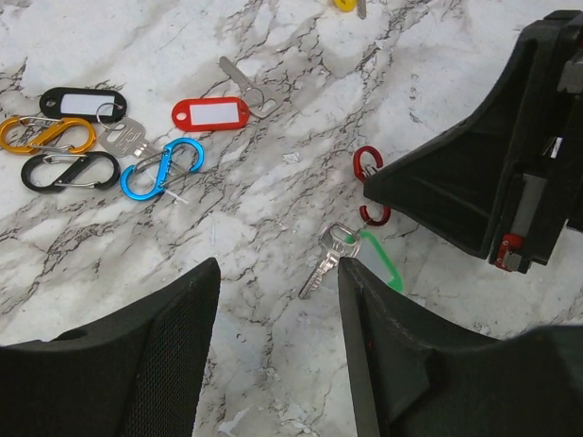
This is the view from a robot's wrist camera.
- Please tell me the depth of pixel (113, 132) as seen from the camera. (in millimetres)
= 224
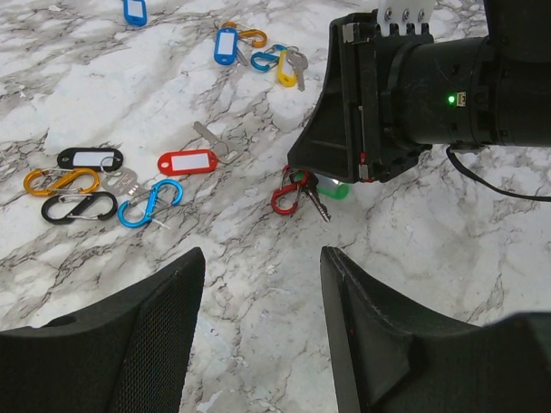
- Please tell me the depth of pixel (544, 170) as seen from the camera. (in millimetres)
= 377
